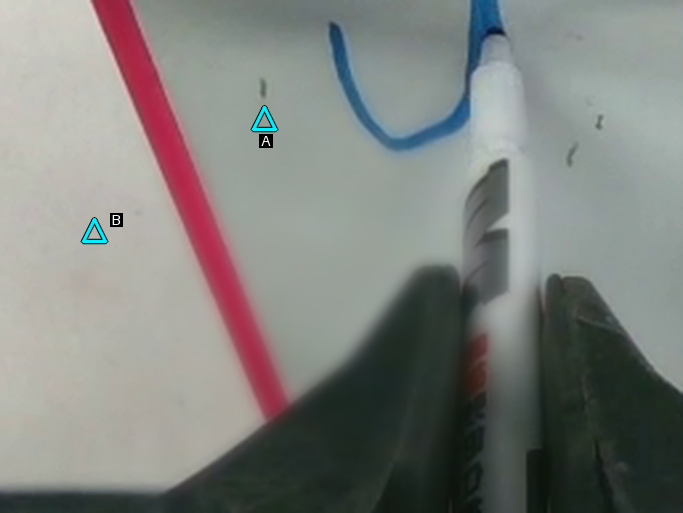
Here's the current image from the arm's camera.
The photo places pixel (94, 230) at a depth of 17 inches.
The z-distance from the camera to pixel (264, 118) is 8 inches.
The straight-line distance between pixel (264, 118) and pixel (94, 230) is 10 inches.
